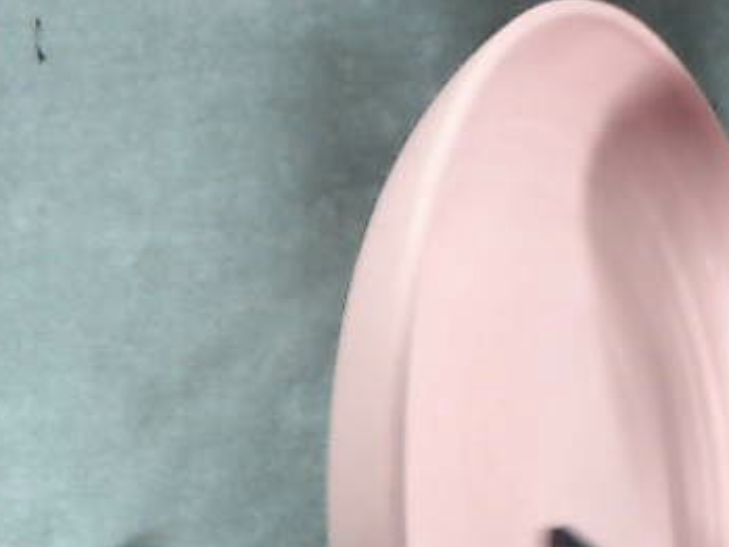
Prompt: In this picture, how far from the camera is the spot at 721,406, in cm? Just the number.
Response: 25.6

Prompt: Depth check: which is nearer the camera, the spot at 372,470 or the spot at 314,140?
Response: spot at 372,470

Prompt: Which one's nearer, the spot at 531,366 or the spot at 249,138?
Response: spot at 531,366

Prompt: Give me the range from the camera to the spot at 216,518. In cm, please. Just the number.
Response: 29.6

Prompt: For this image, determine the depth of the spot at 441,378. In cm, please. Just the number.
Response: 17.7

